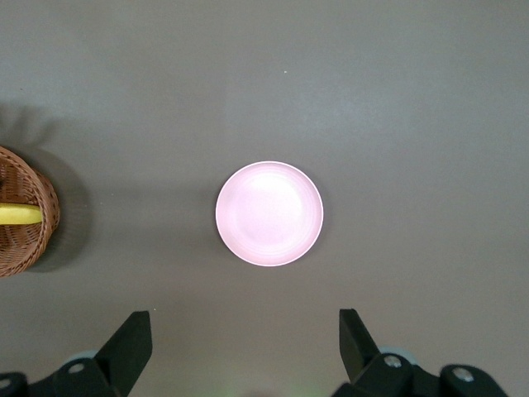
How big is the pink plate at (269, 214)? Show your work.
Actual size ~ 19.5 cm
Opposite edges: (216, 213), (322, 213)
Apparent size = 322 - 216 = 106 px
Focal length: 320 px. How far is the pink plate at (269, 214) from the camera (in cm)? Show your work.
Distance from the camera = focal length * actual size / apparent size = 320 * 19.5 / 106 = 58.9 cm
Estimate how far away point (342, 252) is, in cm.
61.6
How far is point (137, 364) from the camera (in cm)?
13.4
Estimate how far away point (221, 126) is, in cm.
58.1
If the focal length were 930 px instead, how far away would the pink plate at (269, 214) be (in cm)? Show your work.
Distance from the camera = focal length * actual size / apparent size = 930 * 19.5 / 106 = 171.1 cm
